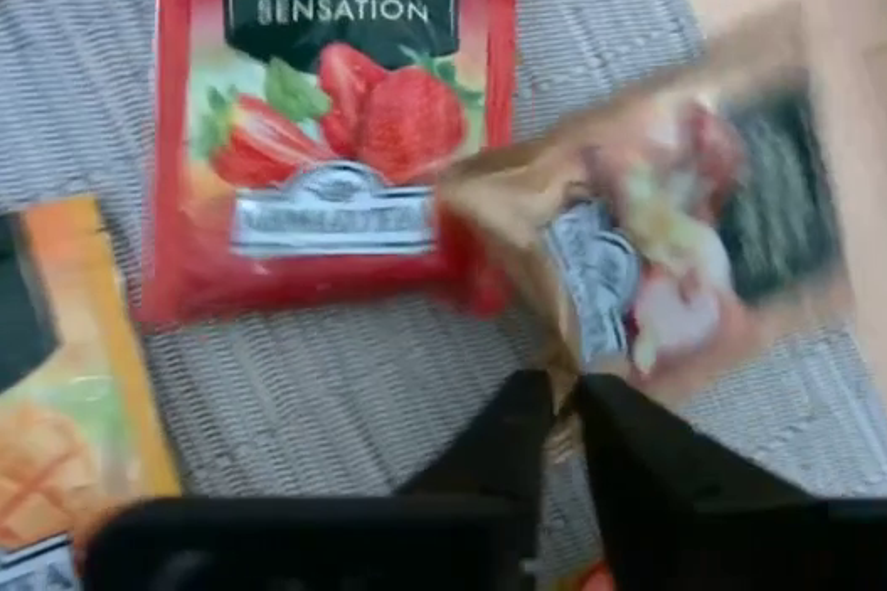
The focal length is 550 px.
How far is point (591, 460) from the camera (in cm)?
9.3
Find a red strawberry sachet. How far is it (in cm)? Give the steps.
Pixel: (334, 85)
Edges: (157, 155), (463, 155)
Span in pixels = 463 - 157 = 306 px
Actual span ≈ 5.0 cm
Distance from the camera = focal length * actual span / span in pixels = 550 * 5.0 / 306 = 9.0 cm
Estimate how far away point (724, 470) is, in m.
0.064
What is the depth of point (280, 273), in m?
0.090
